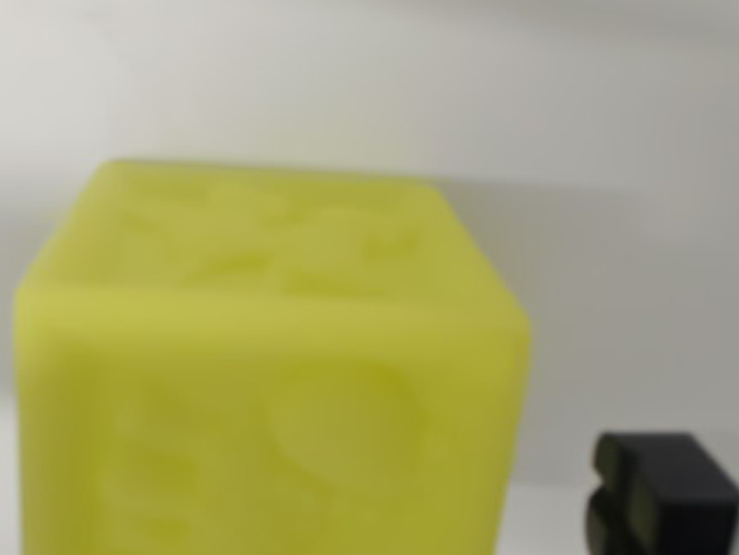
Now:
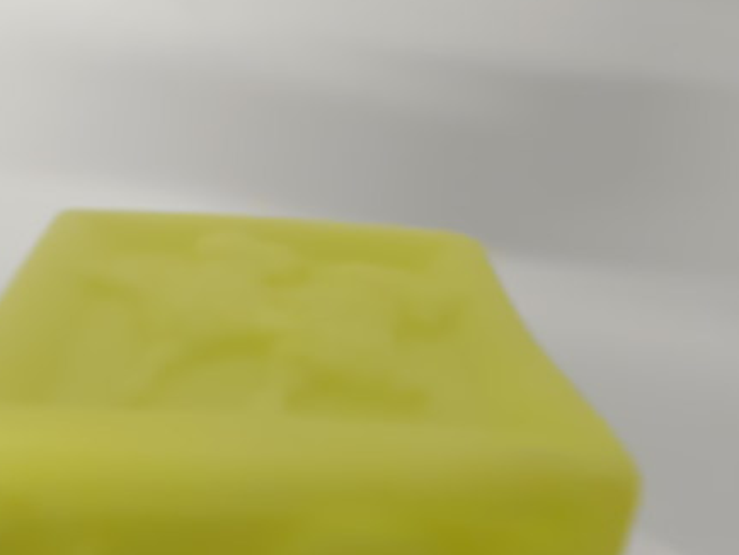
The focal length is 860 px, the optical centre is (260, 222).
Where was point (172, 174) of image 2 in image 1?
hidden
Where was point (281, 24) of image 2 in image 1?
[292, 82]
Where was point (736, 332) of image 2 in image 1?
out of view
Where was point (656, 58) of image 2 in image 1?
out of view
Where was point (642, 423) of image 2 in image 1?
out of view
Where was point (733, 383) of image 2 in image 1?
out of view
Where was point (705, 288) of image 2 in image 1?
out of view
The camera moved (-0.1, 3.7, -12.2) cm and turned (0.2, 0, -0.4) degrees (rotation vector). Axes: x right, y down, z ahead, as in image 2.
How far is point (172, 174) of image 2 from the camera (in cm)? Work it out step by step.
Same point in image 1: hidden, so can't triangulate
Depth ≈ 26.4 cm
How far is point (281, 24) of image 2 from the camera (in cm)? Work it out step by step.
Same point in image 1: (292, 82)
Lens distortion: small
Without the rotation = (292, 82) rotated by (-0.2, 0, 0.4) degrees = (293, 85)
Parallax in y = 85 - 24 = 61 px
Pixels from centre = 85 - 222 = -137 px
Depth = (focal length · move down - pixels from centre · move ahead) / parallax = (860 · 3.7 - (-137) · (-12.2)) / 61 = (3182 - 1671.4) / 61 = 1510.6 / 61 = 24.8 cm
